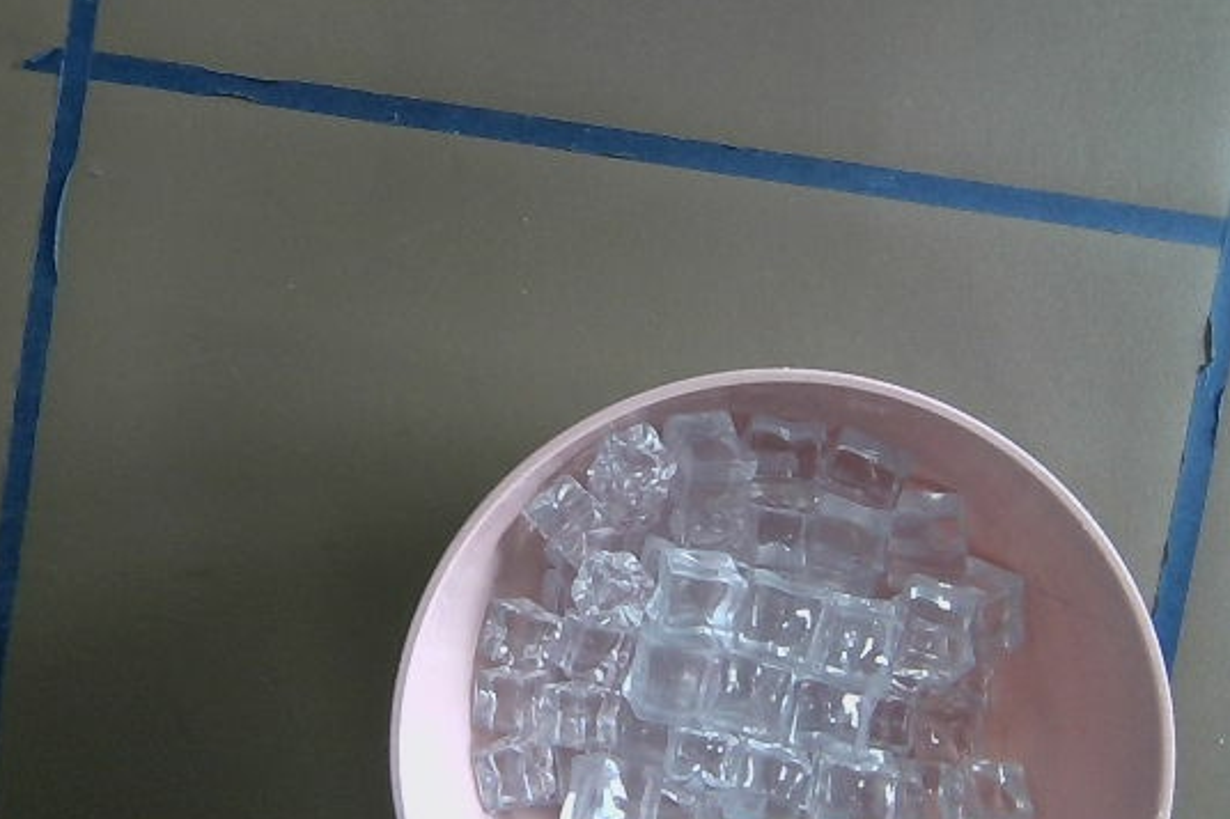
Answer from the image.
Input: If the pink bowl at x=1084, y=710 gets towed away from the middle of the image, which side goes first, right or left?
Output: right
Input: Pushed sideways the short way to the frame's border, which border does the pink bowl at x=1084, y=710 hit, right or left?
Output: right
